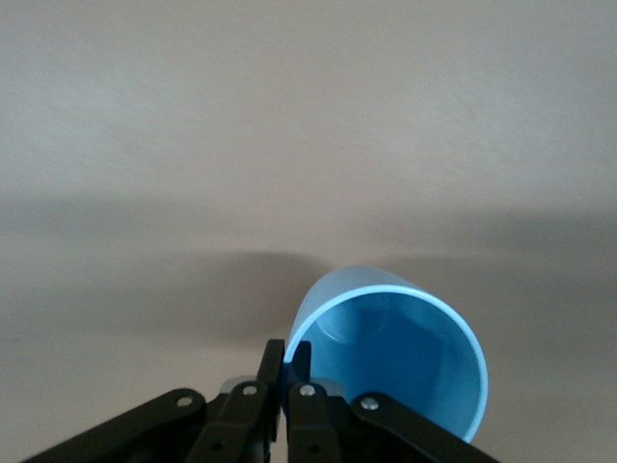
Q1. What depth does the camera see the blue cup at?
A1. 21.4 centimeters

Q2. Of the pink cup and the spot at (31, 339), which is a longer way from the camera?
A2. No pink cup visible

